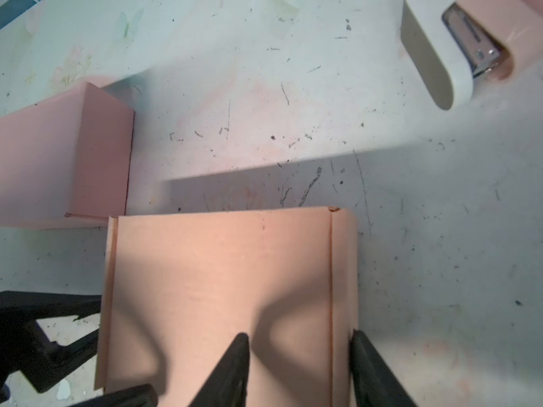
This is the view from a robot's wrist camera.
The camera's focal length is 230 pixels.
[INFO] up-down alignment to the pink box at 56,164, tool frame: up: 3.7cm
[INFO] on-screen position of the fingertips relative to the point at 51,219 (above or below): below
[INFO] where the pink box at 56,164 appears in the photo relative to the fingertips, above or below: above
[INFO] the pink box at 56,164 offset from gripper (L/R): left: 19.1cm
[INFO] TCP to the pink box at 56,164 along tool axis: 12.3cm
